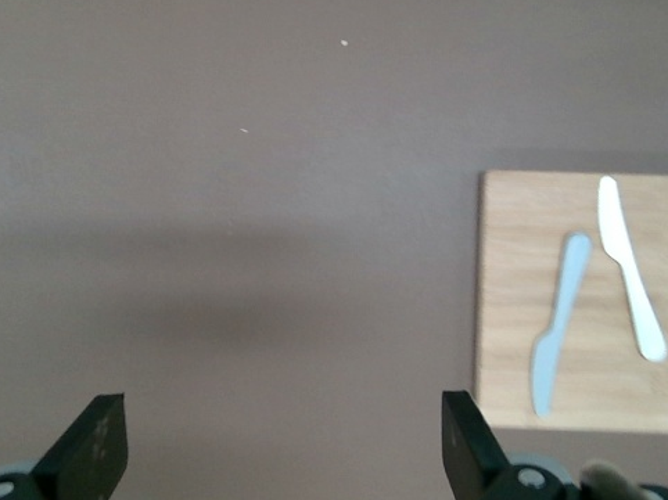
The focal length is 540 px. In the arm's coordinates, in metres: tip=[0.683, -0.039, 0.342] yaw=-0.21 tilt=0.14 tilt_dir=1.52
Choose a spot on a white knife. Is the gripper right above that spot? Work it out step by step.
White knife: pixel (613, 227)
Spot straight below the gripper: (312, 276)
Offset right in the picture ≈ 0.279 m
Offset up in the picture ≈ 0.043 m
Picture right, in the arm's axes = (cos(yaw), sin(yaw)) = (cos(-0.21), sin(-0.21)) = (0.978, -0.208)
Picture up, in the arm's axes = (-sin(yaw), cos(yaw)) = (0.208, 0.978)
Move = offset right · picture right + offset up · picture up = 0.279 · (0.978, -0.208) + 0.043 · (0.208, 0.978) = (0.282, -0.016) m
New position = tip + move = (0.683, -0.039) + (0.282, -0.016) = (0.965, -0.055) m
Length of the move = √(0.282² + (-0.016)²) = 0.282 m
Lined up (within 0.02 m)? 0.282 ≥ 0.02, so no
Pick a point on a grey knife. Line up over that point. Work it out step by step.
Grey knife: pixel (575, 248)
Spot straight below the gripper: (312, 276)
Offset right in the picture ≈ 0.242 m
Offset up in the picture ≈ 0.024 m
Picture right, in the arm's axes = (cos(yaw), sin(yaw)) = (cos(-0.21), sin(-0.21)) = (0.978, -0.208)
Picture up, in the arm's axes = (-sin(yaw), cos(yaw)) = (0.208, 0.978)
Move = offset right · picture right + offset up · picture up = 0.242 · (0.978, -0.208) + 0.024 · (0.208, 0.978) = (0.242, -0.027) m
New position = tip + move = (0.683, -0.039) + (0.242, -0.027) = (0.925, -0.066) m
Length of the move = √(0.242² + (-0.027)²) = 0.244 m
Lined up to begin with (within 0.02 m)? 0.244 ≥ 0.02, so no
